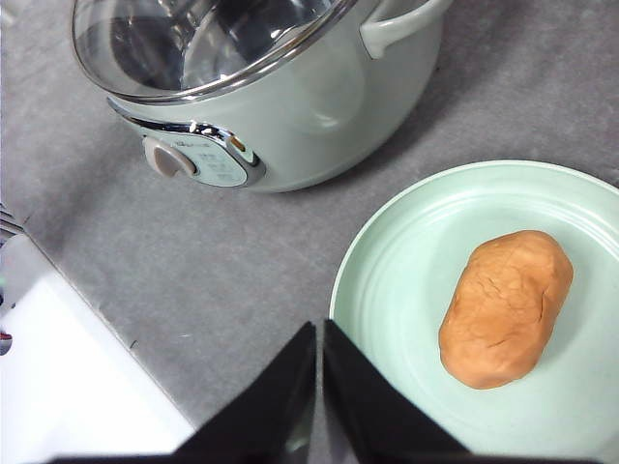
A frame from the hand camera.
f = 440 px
| sensor-to-surface at (330, 193) distance | 346 millimeters |
| more distant of the surface at (196, 105) / the surface at (285, 182) | the surface at (285, 182) |
| depth to the surface at (283, 369) | 95 millimeters |
| the surface at (221, 302) depth | 346 millimeters |
